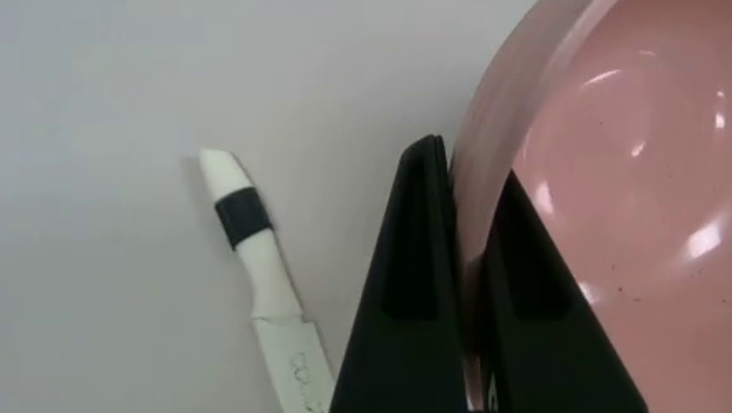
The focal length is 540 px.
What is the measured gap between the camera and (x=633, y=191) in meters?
0.141

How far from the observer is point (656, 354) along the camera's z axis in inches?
5.45

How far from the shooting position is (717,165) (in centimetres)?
13.7

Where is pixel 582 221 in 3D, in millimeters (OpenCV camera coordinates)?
(60, 4, 143)

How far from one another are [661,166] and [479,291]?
0.086m

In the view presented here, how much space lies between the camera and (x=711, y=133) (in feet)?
0.442

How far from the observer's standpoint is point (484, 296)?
8.2 cm

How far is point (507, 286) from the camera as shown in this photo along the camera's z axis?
0.256 feet

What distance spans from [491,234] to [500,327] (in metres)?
0.017

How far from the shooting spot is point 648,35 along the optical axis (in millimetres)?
126

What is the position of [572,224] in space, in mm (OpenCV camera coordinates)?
(57, 5, 143)

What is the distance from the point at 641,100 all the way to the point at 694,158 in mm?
23

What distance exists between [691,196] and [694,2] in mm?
52

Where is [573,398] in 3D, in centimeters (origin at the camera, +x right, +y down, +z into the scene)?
(2.5, 2.3, 6.3)

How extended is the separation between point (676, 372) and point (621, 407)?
0.093m

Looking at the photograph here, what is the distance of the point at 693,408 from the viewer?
0.429 ft

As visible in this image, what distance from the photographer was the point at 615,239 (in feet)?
0.472
